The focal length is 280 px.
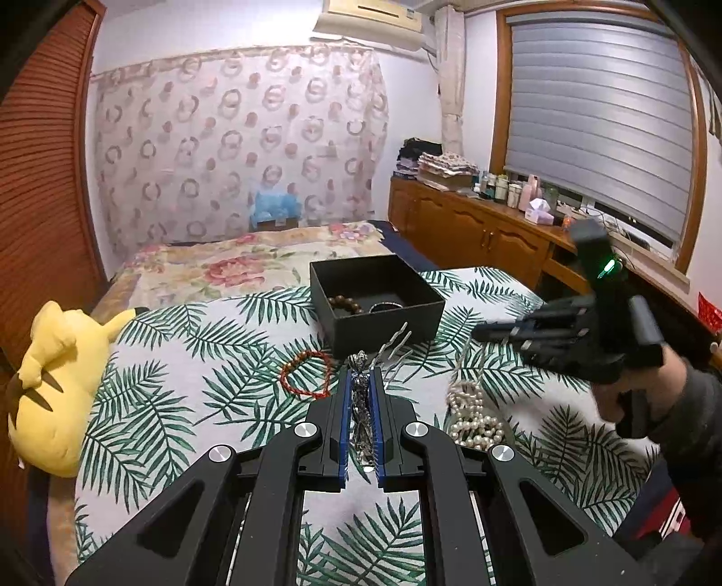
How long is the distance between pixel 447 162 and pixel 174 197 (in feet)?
6.394

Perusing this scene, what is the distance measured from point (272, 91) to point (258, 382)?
2097 mm

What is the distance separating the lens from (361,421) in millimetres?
129

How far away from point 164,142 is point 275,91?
87.0 centimetres

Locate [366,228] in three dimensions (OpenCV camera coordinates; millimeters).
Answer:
(28, -442, 1526)

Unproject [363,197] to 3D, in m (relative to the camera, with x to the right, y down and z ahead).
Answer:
(0.019, -0.891, 2.150)

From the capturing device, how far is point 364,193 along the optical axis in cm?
213.7

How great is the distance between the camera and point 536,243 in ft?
3.761

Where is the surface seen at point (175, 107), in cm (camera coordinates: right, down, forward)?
(-128.9, -139.0, 122.1)

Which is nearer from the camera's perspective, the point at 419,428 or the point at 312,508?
the point at 419,428

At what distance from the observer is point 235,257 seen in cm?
117.0

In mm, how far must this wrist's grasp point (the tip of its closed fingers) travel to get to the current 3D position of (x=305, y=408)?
132

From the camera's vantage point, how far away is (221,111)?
1404 millimetres

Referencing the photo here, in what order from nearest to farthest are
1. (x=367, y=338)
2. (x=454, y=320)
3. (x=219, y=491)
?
1. (x=219, y=491)
2. (x=367, y=338)
3. (x=454, y=320)

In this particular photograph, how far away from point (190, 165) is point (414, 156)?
1.700 metres

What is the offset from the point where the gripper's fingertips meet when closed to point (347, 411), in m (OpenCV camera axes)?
(-0.005, 0.001, -0.040)

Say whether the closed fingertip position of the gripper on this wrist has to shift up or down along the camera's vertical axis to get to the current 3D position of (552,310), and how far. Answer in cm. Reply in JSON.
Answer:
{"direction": "up", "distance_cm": 3.1}

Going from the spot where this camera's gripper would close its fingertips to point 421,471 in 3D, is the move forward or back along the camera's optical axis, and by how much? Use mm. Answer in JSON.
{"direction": "back", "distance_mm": 64}

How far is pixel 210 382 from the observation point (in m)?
0.247

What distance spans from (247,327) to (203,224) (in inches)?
74.81

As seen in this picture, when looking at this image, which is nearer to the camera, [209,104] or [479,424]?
[479,424]

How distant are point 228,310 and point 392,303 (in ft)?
0.733

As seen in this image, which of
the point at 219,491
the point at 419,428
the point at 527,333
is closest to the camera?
the point at 219,491

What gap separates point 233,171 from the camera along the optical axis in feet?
5.559

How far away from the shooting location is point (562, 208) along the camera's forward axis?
1273 mm

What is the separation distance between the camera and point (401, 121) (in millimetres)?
1942
